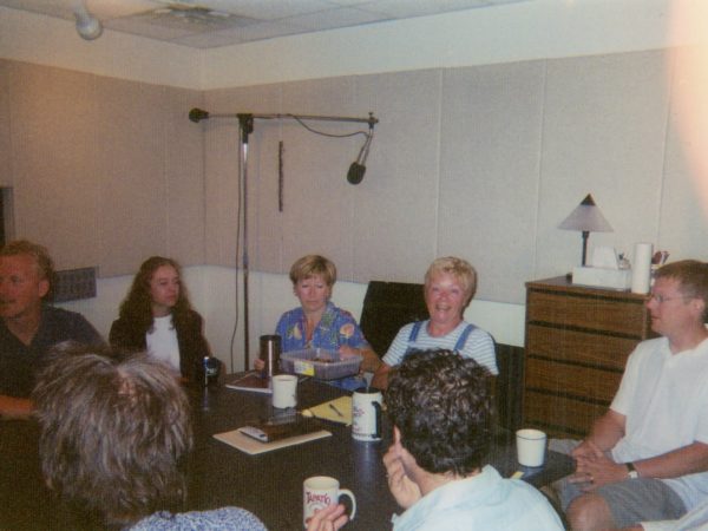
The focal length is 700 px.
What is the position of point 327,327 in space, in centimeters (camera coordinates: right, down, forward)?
(-12, 29, 327)

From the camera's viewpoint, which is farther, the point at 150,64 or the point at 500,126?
the point at 150,64

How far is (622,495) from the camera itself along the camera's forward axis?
2.22 metres

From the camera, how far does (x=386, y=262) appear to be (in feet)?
14.5

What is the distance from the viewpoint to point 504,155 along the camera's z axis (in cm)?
386

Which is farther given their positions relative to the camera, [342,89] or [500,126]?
[342,89]

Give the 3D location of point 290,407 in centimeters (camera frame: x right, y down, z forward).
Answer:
(-22, 49, 239)

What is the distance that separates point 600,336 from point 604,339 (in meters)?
0.02

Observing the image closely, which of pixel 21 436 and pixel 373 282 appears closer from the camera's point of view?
pixel 21 436

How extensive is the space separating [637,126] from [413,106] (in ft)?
4.37

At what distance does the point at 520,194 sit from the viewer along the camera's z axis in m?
3.81

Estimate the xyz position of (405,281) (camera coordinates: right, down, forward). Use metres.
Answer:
(0.32, 0.10, 4.33)

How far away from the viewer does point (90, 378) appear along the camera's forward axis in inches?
48.0

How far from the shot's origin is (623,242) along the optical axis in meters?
3.51

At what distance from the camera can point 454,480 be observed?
135 cm

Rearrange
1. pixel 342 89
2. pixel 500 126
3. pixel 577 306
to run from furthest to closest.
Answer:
pixel 342 89, pixel 500 126, pixel 577 306

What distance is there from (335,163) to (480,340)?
216 centimetres

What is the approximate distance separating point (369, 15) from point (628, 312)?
231 centimetres

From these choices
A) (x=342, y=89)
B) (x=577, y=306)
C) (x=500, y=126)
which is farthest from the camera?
(x=342, y=89)

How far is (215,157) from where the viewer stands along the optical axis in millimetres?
5340

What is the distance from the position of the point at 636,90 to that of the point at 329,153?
1.98m

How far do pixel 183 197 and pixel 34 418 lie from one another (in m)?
4.14

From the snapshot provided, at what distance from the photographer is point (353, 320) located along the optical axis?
3.32 m
